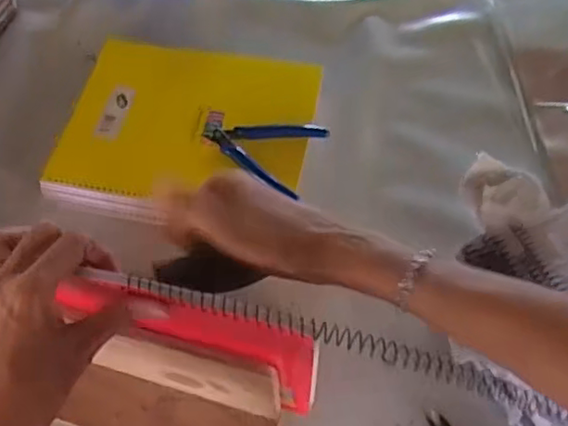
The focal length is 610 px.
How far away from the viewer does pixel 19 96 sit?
673mm

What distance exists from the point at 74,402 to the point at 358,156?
1.136 feet

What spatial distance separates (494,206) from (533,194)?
0.037m

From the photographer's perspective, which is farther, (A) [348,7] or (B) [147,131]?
(A) [348,7]

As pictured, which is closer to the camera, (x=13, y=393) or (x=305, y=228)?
(x=13, y=393)

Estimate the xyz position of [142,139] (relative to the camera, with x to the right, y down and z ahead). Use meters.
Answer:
(-0.140, -0.073, 0.601)

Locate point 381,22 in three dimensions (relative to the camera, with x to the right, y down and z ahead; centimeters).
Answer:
(11.1, -21.7, 70.7)

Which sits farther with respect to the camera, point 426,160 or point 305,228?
point 426,160

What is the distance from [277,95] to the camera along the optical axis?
635 millimetres

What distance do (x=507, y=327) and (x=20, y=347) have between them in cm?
25.2

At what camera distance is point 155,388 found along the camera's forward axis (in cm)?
51.2

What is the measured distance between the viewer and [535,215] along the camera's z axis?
57.1 cm

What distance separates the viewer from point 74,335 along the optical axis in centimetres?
34.0

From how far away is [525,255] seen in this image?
0.569 meters

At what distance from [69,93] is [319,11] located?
0.982ft

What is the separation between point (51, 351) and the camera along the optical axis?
32.9 cm

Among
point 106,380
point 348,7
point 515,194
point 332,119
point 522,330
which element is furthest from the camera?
point 348,7

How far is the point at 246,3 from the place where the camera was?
714 mm

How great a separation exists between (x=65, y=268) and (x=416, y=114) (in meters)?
0.422

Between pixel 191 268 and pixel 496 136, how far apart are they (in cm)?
35.6

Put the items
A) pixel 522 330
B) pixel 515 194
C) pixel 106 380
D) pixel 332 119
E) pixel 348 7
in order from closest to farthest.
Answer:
pixel 522 330
pixel 106 380
pixel 515 194
pixel 332 119
pixel 348 7

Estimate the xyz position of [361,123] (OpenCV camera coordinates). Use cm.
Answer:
(8.0, -9.2, 63.9)

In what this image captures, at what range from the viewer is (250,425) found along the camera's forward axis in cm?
50.0
